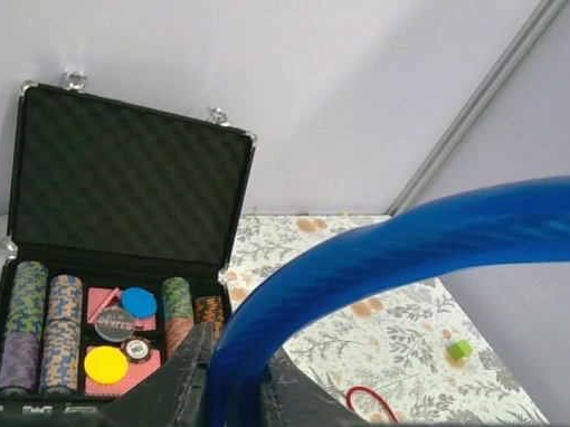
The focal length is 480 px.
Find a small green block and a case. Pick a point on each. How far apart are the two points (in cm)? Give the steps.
Small green block: pixel (458, 351), depth ≈ 82.6 cm
Case: pixel (133, 172), depth ≈ 63.0 cm
Difference across the image ≈ 58.2 cm
Depth difference = 82.6 − 63.0 = 19.6 cm
Total distance = √(difference across the image² + depth difference²) = √(58.2² + 19.6²) = 61.4 cm
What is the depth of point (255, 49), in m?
0.66
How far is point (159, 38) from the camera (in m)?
0.60
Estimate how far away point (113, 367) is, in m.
0.56
